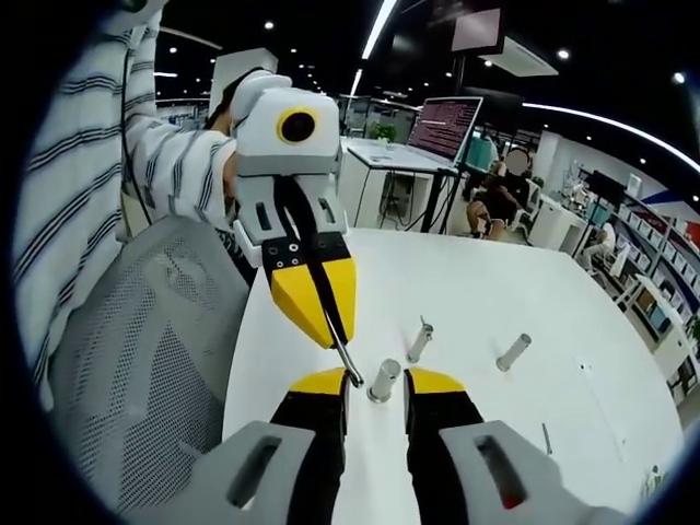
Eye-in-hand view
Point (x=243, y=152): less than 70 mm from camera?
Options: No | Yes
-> No
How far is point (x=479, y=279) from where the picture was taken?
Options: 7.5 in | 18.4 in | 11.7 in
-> 18.4 in
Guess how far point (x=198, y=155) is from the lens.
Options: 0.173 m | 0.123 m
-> 0.173 m
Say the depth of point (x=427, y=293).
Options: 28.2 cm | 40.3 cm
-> 40.3 cm
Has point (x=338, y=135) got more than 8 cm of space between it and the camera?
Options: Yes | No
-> Yes
